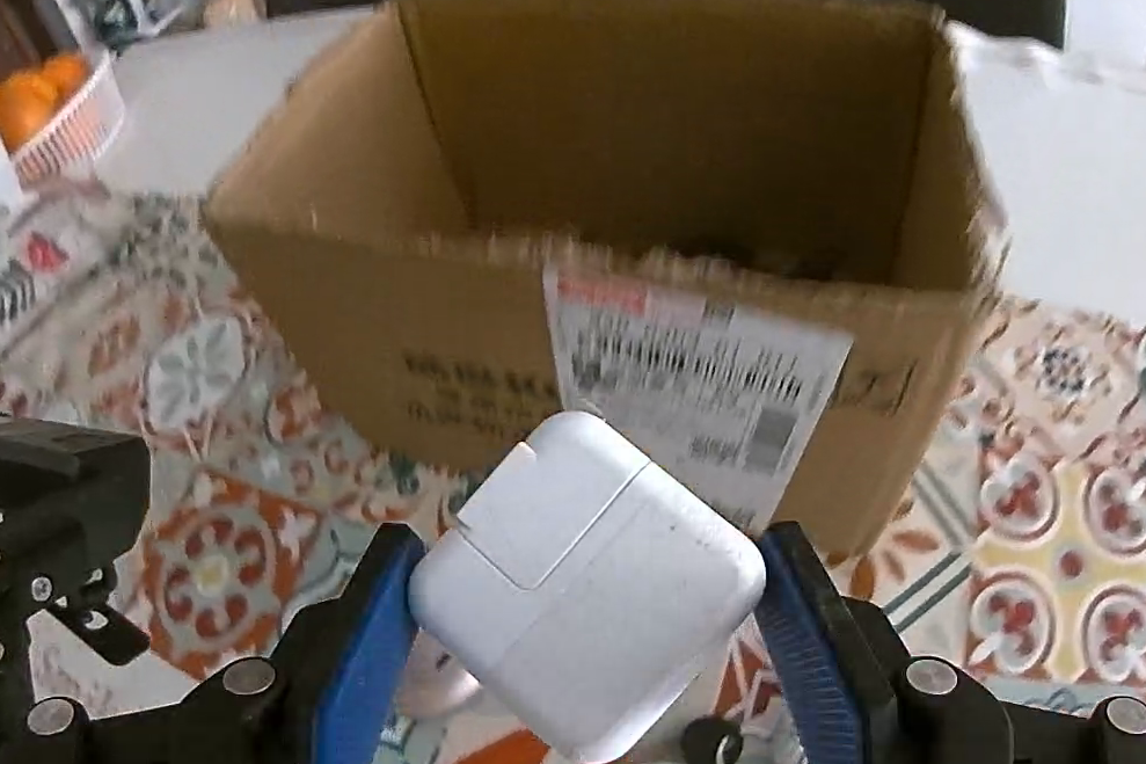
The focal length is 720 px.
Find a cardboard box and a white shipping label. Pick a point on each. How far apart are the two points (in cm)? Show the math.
Cardboard box: at (476, 139), depth ≈ 34.2 cm
White shipping label: at (722, 390), depth ≈ 18.9 cm
Difference across the image ≈ 14.8 cm
Depth difference = 34.2 - 18.9 = 15.3 cm
Straight-line distance = √(difference across the image² + depth difference²) = √(14.8² + 15.3²) = 21.3 cm
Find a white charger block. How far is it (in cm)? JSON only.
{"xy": [579, 583], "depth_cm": 10.1}
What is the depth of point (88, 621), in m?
0.141
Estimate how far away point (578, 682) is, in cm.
9.6
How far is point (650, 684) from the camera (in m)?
0.095
